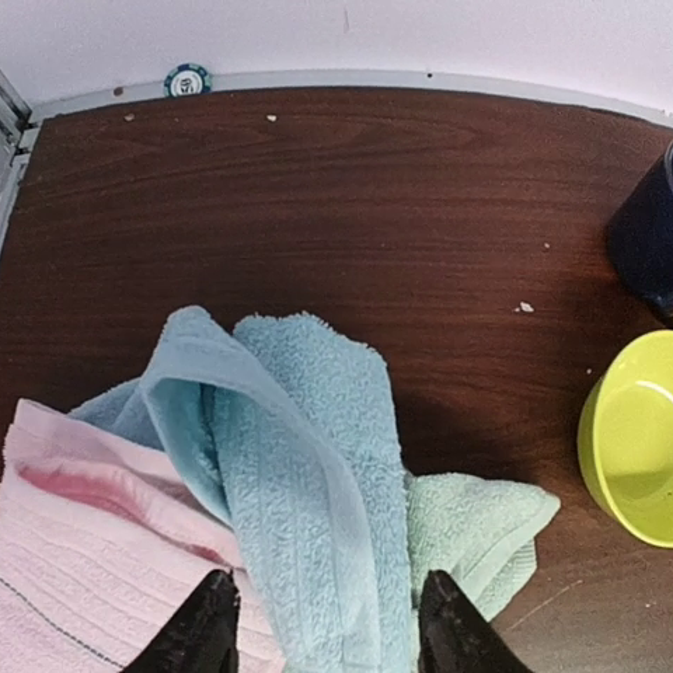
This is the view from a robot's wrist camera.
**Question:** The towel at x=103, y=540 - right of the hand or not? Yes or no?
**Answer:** no

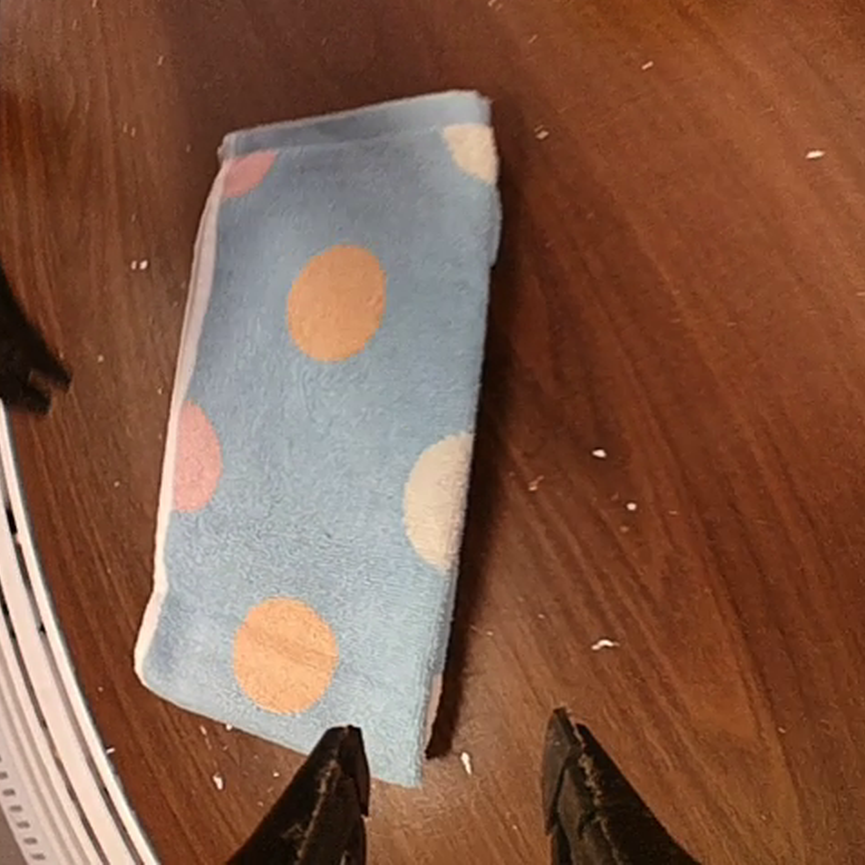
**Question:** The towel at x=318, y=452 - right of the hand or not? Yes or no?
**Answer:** no

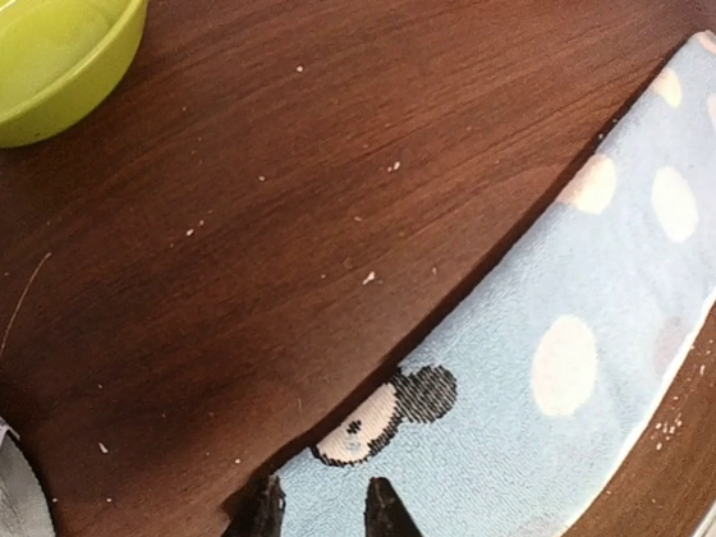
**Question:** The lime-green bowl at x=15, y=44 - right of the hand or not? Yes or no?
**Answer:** no

